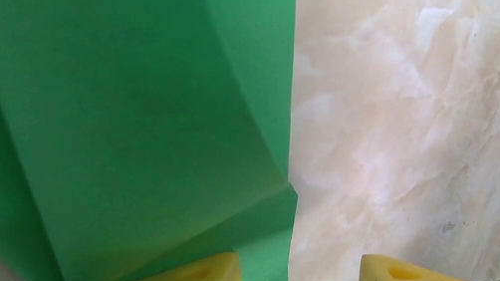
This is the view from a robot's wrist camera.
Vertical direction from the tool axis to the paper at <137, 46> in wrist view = up
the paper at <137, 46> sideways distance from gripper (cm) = left by 2.6
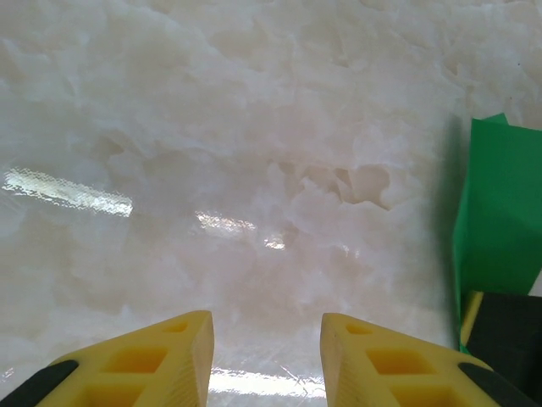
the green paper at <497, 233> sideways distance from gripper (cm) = right by 15.4
